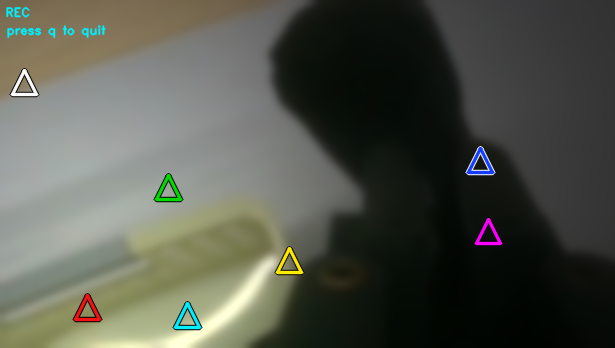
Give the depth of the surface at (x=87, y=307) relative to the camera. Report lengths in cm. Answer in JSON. {"answer_cm": 31.8}
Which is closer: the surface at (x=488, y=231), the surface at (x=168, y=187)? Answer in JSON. {"answer": "surface at (x=488, y=231)"}
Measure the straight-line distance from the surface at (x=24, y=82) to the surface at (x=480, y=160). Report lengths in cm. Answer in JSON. {"answer_cm": 38.4}
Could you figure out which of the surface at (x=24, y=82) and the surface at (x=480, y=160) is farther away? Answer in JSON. {"answer": "surface at (x=24, y=82)"}
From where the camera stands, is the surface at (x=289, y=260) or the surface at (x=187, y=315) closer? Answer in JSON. {"answer": "surface at (x=289, y=260)"}
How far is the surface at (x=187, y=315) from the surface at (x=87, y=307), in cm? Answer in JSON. {"answer_cm": 5.3}
